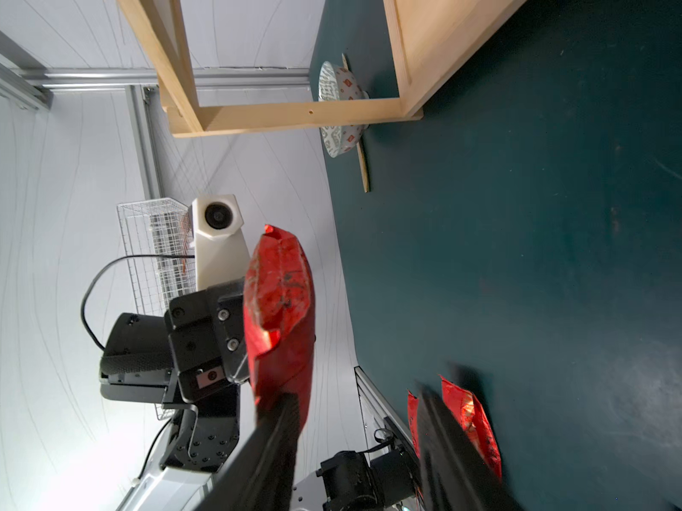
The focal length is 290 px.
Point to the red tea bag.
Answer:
(280, 309)

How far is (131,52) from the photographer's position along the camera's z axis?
577 mm

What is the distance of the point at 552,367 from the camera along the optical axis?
19.0 centimetres

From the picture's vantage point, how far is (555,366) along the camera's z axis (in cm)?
18.9

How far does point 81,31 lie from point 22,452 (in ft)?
2.495

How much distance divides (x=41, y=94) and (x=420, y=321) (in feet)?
2.742

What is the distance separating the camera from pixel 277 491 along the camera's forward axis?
0.252 ft

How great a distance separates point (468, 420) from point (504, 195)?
0.650 ft

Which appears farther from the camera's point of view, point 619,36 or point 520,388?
point 520,388

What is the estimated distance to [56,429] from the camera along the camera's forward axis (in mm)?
613

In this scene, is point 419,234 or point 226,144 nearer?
point 419,234

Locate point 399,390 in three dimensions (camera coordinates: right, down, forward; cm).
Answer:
(9.1, 19.3, 44.3)

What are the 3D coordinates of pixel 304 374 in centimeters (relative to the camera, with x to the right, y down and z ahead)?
(-1.1, 3.5, 9.3)

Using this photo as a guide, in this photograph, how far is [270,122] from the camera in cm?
24.7

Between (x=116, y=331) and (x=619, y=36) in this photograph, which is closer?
(x=619, y=36)

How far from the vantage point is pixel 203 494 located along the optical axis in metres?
0.296

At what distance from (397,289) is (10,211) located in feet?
2.524

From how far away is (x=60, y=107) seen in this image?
603 millimetres
